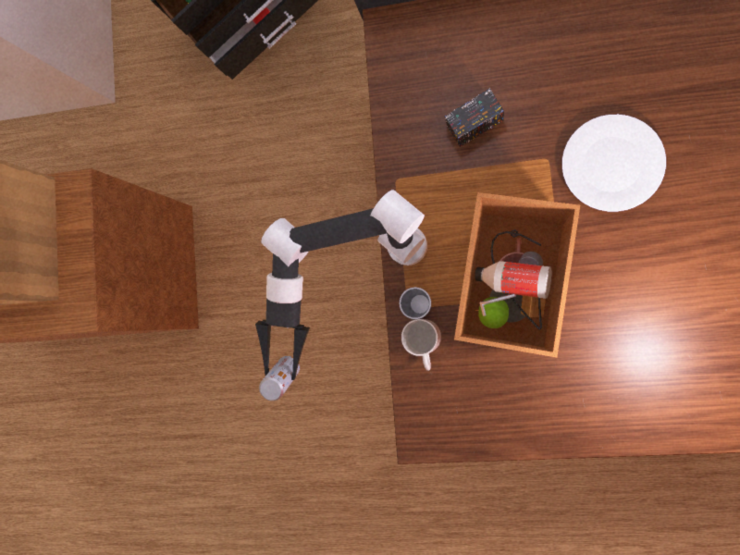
**Question:** I'm checking: the mug @ <421, 339> further than 0.74 metres from the camera?
**Answer:** Yes.

**Question:** Q: distance between the box @ <474, 117> and the spot at <467, 212> (meters)? Leave out the unit.
**Answer:** 0.22

**Question:** How far away from the viewer does the box @ <474, 117> sit (meters)? Leave out the unit.
**Answer:** 1.42

**Question:** Is the distance from the camera to the spot at <115, 549> smaller than the distance from the camera to the can @ <277, 379>?
**Answer:** No.

**Question:** Along the viewing direction, how far away is the plate @ <613, 163> (meters)? Leave out the unit.
**Answer:** 1.42

**Question:** So is the spot at <217, 40> further from the camera than 5 metres, would you say?
**Answer:** No.

**Question:** How far does the camera sit from the spot at <633, 342> (meters)? Leave out the unit.
**Answer:** 1.39

**Question:** Is the spot at <70, 168> nearer to the camera than the spot at <467, 212>, or the other way round?
**Answer:** spot at <467, 212>

